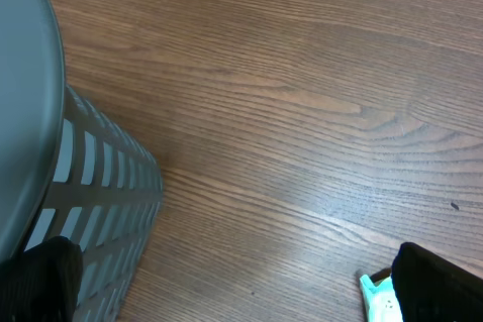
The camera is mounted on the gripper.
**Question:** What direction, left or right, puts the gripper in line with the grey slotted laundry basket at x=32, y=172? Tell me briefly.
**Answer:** Going by the photo, left.

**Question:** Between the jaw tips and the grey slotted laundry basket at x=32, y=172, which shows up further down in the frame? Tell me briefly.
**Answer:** In the frame, the jaw tips appear further down.

